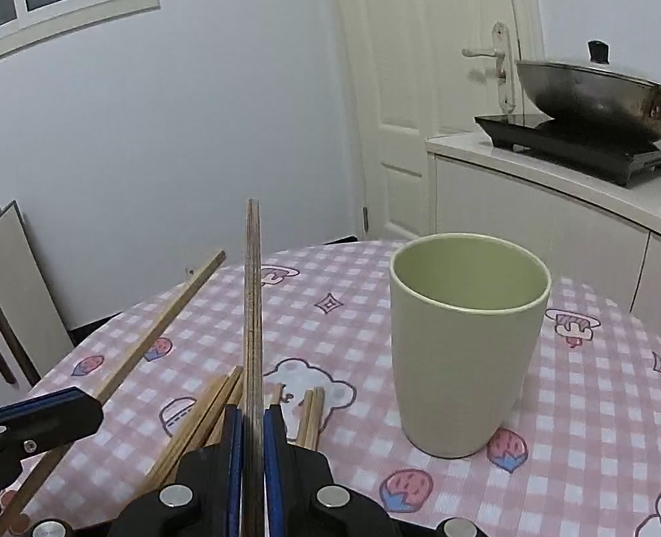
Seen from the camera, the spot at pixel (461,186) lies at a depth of 24.3 in.
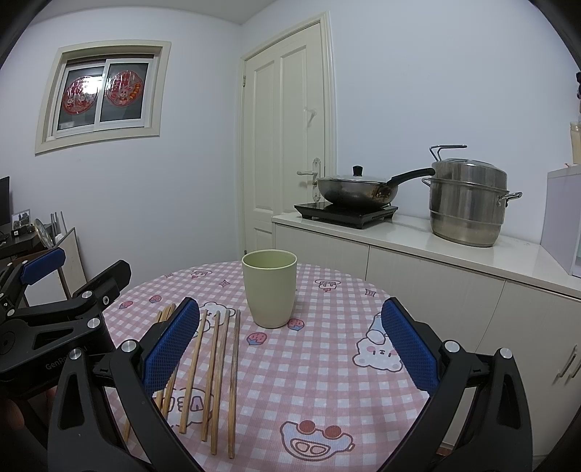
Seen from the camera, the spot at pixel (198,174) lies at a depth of 62.0 in.
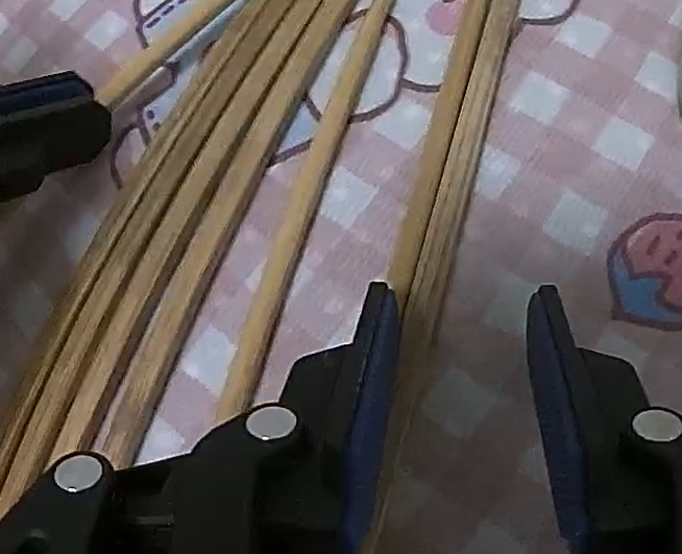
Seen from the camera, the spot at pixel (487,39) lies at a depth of 6.0 in.
